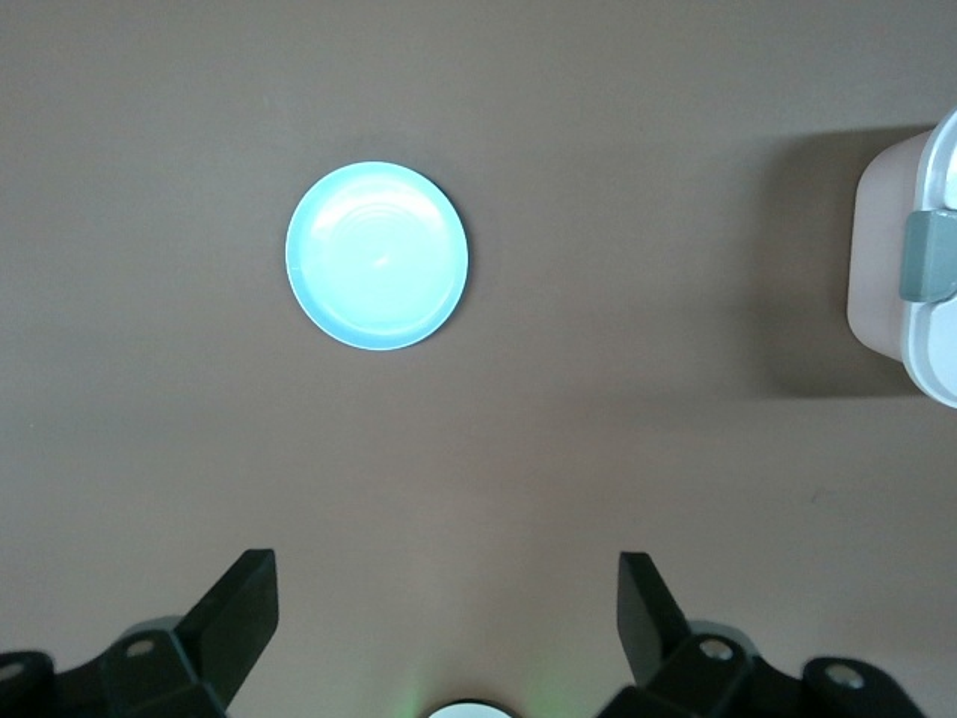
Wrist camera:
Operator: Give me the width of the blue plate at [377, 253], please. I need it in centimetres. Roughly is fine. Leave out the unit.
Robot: 18
